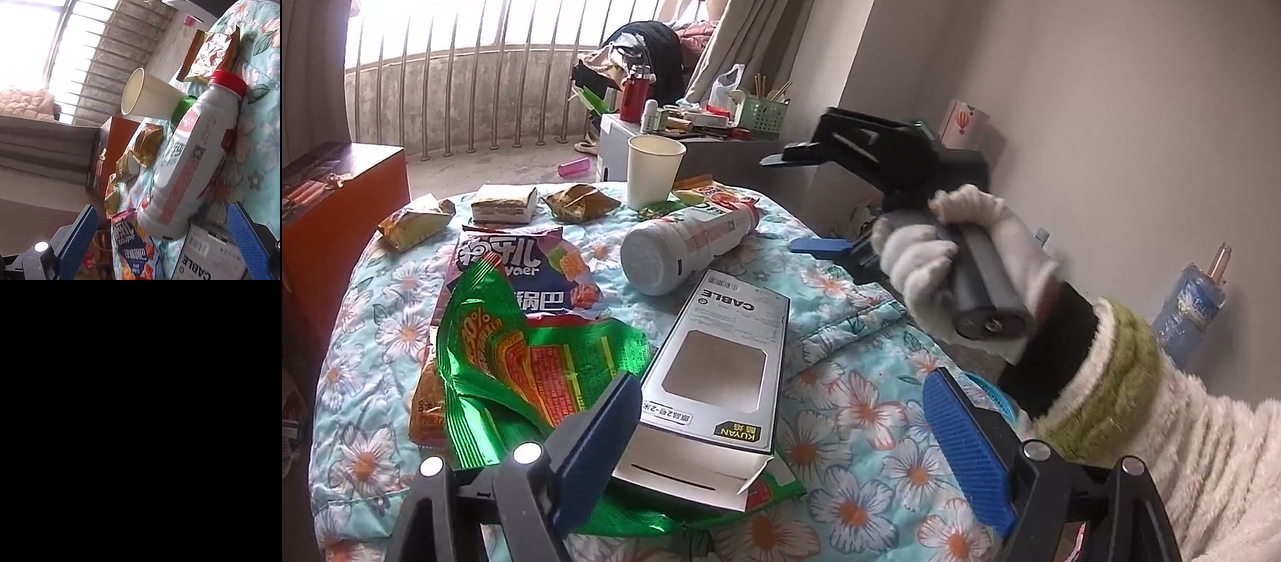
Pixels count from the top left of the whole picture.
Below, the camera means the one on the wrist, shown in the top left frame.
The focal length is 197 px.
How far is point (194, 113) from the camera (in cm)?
19.2
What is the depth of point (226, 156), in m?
0.193
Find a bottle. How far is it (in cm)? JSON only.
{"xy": [195, 149], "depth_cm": 18.5}
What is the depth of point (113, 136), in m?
1.018
